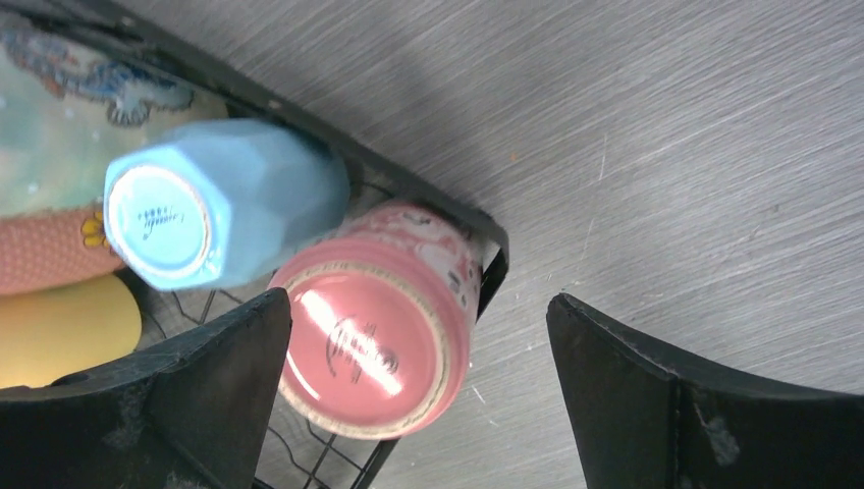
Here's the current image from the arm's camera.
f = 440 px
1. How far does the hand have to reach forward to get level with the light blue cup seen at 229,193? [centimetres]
Something like 5 centimetres.
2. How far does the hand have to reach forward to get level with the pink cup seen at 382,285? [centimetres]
Something like 1 centimetre.
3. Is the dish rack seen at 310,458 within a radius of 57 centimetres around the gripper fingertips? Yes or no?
Yes.
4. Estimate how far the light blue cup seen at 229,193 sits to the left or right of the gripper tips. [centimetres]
Around 7 centimetres left.
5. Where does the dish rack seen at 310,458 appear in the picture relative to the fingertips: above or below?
The dish rack seen at 310,458 appears below the fingertips in the picture.
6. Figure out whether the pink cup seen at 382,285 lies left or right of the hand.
Left, that's it.
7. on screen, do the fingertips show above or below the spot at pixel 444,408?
In the picture, the fingertips are above the spot at pixel 444,408.
